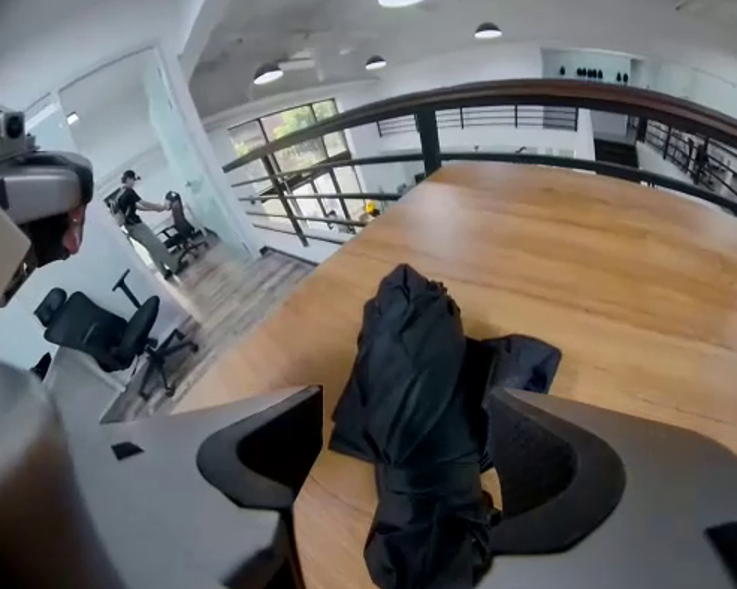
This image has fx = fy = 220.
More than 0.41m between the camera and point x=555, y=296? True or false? False
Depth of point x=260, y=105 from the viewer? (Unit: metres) 3.8m
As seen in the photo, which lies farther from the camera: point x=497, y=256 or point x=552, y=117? Point x=552, y=117
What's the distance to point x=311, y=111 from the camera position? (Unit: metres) 5.1m
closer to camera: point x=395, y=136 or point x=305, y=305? Point x=305, y=305
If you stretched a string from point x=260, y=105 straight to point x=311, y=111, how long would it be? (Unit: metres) 1.8m
